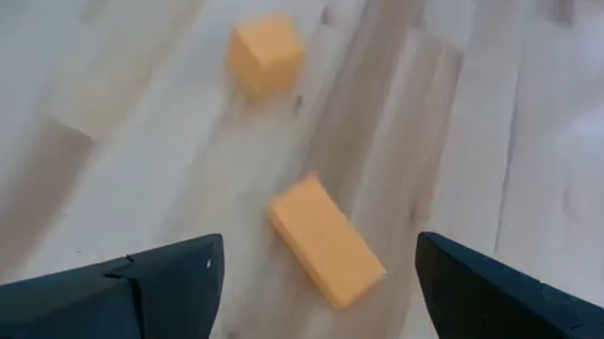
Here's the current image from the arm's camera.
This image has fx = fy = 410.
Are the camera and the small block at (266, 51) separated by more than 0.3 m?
no
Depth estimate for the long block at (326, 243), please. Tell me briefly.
About 0.198 m from the camera.
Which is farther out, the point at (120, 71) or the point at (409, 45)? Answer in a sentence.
The farther one is the point at (409, 45).
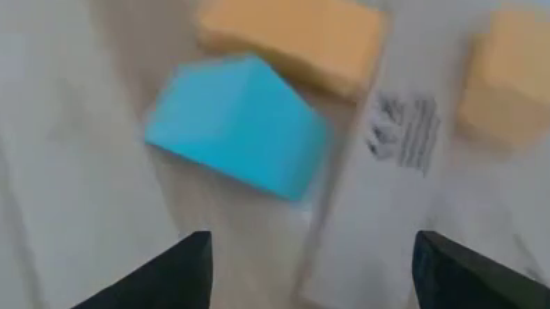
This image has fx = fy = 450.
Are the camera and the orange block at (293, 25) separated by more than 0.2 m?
no
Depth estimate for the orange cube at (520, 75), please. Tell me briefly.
About 0.135 m from the camera.
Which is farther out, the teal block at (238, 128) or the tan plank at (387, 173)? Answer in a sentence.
The farther one is the tan plank.
